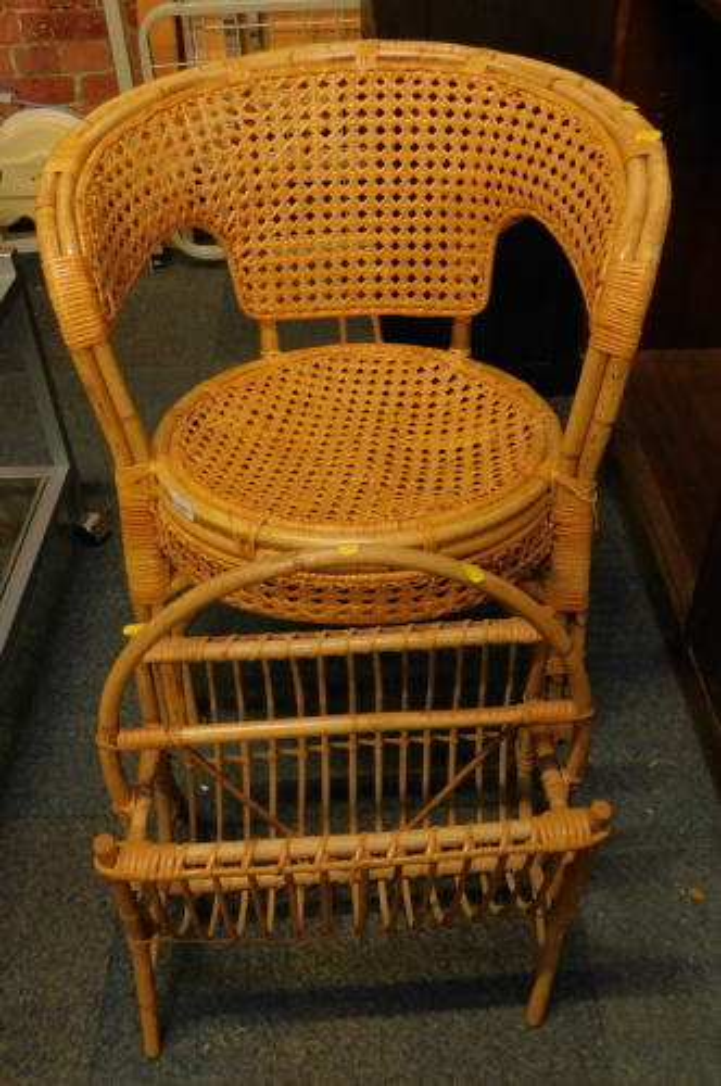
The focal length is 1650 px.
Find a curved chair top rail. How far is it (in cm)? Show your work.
Pixel: (359, 185)
Edges: (42, 190), (667, 181)
Span in the image = √((667 - 42)² + (190 - 181)²) = 625 px
True span ≈ 64.9 cm
Distance = focal length × true span / span in the image = 1650 × 64.9 / 625 = 171.3 cm
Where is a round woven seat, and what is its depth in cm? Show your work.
Pixel: (355, 474)
Edges: (159, 478), (554, 461)
Span in the image = √((554 - 159)² + (478 - 461)²) = 395 px
True span ≈ 39.1 cm
Distance = focal length × true span / span in the image = 1650 × 39.1 / 395 = 163.3 cm
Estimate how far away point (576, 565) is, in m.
1.61
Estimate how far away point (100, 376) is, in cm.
154.5
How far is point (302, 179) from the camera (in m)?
1.74
